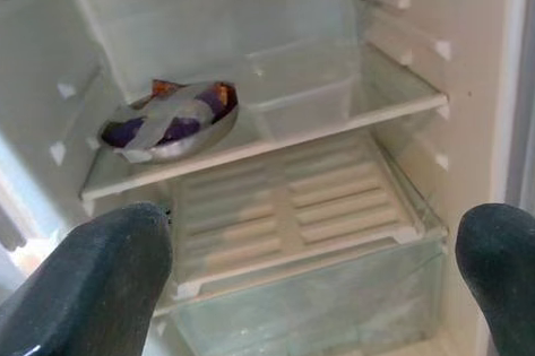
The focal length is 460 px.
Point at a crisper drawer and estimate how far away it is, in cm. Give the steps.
Pixel: (368, 305)
Opposite edges: (194, 354), (439, 287)
Apparent size = sqrt((439 - 194)^2 + (354 - 287)^2) = 254 px
True size ≈ 35.1 cm
Distance from the camera = focal length * true size / apparent size = 460 * 35.1 / 254 = 63.6 cm
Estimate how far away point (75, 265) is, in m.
0.07
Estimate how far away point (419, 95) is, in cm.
49.8
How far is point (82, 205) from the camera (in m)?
0.46
